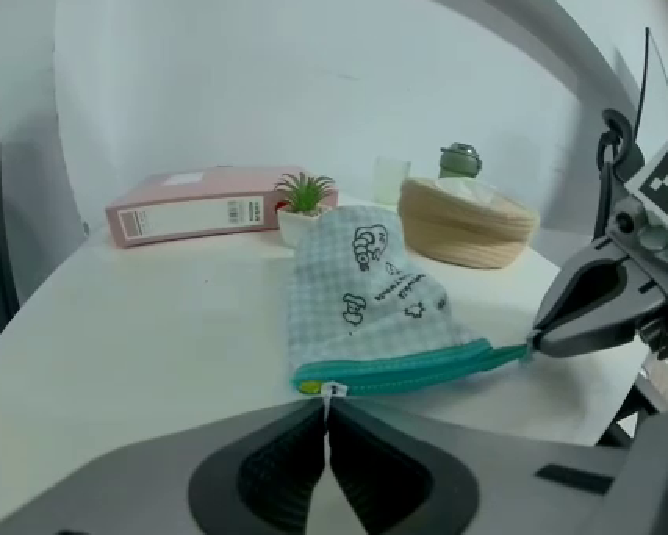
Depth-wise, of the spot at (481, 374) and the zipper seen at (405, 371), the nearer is the zipper seen at (405, 371).
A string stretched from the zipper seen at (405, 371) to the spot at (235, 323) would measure 0.130 metres.
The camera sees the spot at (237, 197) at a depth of 0.293 metres.
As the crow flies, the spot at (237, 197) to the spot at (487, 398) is 0.335 metres.
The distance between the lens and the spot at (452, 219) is 0.272 metres.
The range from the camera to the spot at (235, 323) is 0.174 metres.
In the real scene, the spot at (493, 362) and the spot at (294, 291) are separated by 0.156 metres, point to point.
